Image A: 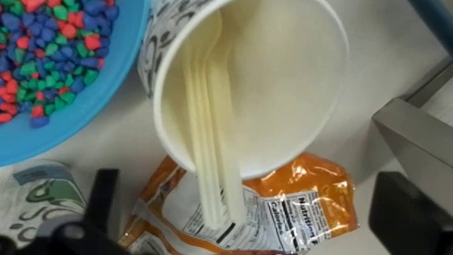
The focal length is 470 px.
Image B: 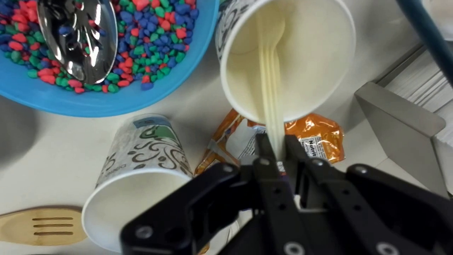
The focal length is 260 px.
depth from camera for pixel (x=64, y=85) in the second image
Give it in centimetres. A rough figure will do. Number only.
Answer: 19
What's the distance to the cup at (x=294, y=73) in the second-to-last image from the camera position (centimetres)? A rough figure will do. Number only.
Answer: 23
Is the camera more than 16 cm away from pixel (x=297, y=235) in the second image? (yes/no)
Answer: no
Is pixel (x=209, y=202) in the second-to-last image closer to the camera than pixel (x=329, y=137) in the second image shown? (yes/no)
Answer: yes
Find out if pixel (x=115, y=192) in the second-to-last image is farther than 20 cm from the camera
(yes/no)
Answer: no
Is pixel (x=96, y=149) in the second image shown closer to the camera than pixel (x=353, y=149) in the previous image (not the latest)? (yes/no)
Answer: yes
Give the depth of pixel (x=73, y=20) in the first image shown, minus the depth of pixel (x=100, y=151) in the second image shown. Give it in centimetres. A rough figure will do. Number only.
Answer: -6
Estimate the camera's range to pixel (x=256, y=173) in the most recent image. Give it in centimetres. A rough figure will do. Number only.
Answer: 12
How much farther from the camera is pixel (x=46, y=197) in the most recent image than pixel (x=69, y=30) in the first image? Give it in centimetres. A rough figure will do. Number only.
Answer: 7
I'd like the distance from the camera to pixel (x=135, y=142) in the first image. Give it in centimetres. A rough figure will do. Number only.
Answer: 31
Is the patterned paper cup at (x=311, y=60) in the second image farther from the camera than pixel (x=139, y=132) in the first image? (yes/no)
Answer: no
